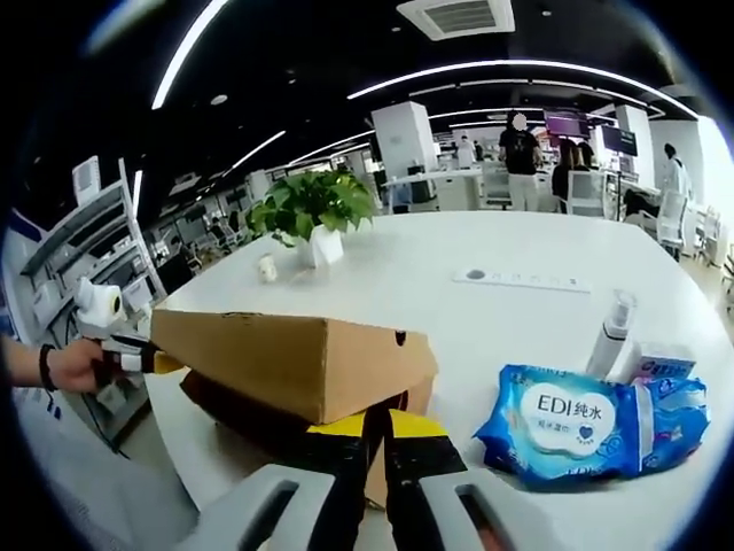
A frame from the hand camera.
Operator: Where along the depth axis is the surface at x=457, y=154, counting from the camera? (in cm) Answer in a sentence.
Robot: The surface at x=457, y=154 sits about 468 cm away.
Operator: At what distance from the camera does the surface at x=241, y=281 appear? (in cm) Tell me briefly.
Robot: Estimated at 84 cm.
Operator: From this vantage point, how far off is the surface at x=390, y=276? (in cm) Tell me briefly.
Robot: About 57 cm from the camera.
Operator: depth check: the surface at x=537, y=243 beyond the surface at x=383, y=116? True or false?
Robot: False
